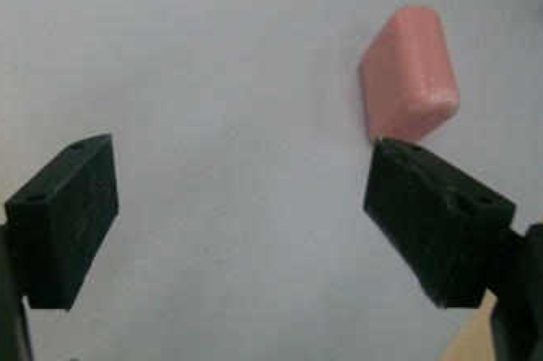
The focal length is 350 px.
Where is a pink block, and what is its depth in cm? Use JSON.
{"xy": [410, 83], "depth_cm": 19.4}
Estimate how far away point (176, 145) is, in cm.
21.8
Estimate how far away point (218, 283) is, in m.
0.187
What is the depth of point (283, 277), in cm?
19.2
